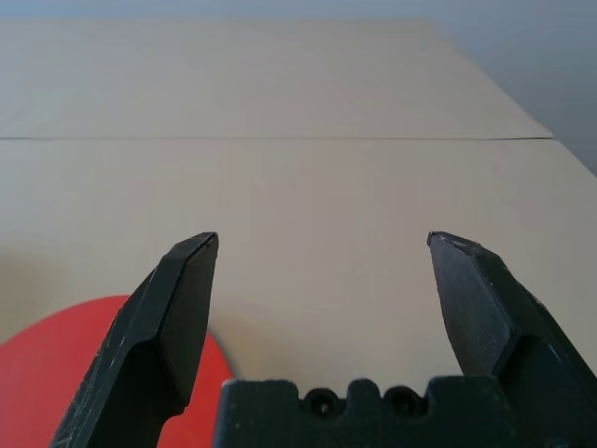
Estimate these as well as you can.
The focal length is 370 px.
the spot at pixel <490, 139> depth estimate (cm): 37.9
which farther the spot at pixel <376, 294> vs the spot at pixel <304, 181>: spot at pixel <304, 181>
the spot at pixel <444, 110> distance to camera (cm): 42.5
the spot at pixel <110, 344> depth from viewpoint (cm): 6.9
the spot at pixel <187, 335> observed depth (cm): 8.7
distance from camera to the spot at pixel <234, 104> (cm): 44.5
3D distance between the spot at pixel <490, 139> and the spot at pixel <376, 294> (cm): 25.2
